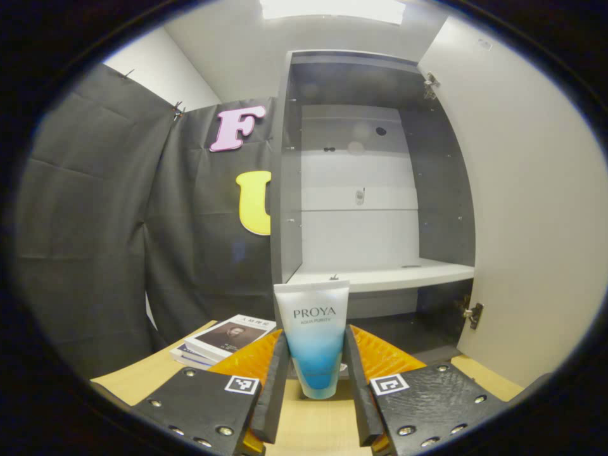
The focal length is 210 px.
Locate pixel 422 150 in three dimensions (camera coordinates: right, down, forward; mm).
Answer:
(358, -271, 497)

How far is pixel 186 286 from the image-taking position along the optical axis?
842 millimetres

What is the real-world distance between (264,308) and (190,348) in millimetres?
468

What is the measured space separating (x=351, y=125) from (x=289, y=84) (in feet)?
1.173

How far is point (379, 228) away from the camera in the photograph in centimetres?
59.0

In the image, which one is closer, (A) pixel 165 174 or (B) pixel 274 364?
(B) pixel 274 364

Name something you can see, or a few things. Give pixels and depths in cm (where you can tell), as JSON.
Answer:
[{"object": "white-and-blue tube", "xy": [314, 332], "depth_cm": 12.6}, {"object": "wooden table", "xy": [303, 430]}, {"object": "cabinet", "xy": [373, 190], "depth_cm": 60.3}]

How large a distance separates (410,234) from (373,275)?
1.022ft

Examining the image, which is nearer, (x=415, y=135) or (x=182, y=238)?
(x=415, y=135)

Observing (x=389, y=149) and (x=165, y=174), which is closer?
(x=389, y=149)

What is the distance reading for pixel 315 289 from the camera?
13.1cm

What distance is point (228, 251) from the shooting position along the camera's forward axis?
0.857 m

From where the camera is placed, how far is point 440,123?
1.182 feet

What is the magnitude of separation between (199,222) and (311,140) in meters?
0.652

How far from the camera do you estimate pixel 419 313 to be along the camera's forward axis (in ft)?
1.634

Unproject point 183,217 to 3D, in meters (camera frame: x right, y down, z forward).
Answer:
(-0.594, -0.059, 0.873)

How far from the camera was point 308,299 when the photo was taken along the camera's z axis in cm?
13.0

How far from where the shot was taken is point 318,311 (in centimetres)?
12.9
